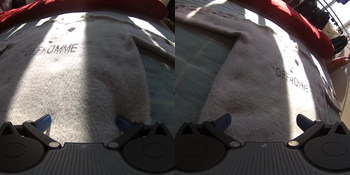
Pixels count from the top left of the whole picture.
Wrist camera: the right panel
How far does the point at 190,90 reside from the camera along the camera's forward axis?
0.140 m

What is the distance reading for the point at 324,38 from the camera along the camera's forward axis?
2.690 ft

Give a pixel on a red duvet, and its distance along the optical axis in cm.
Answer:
(303, 22), 65.0 cm

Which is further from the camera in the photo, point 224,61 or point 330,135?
point 224,61

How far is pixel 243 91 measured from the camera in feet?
0.629

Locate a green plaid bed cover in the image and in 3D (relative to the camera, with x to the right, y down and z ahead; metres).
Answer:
(181, 70), at (-0.153, -0.034, 0.142)

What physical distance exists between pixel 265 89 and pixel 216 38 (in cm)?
18.8

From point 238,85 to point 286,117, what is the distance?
13.1cm

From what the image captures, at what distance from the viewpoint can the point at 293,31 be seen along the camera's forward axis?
2.278ft

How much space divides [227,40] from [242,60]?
0.289 feet

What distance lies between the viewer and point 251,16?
0.436 m

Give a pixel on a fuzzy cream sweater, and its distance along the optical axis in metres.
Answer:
[259,83], 0.225 metres

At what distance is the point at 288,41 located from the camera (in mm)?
457

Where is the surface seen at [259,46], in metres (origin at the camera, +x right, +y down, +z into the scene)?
(-0.008, -0.128, 0.292)

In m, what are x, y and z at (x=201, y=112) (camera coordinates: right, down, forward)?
(-0.090, 0.036, 0.126)

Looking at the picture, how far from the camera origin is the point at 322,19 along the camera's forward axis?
4.851 feet

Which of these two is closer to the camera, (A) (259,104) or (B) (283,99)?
(A) (259,104)

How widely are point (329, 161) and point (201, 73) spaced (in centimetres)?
21.4

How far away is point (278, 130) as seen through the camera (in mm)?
197

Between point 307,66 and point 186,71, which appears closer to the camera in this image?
point 186,71
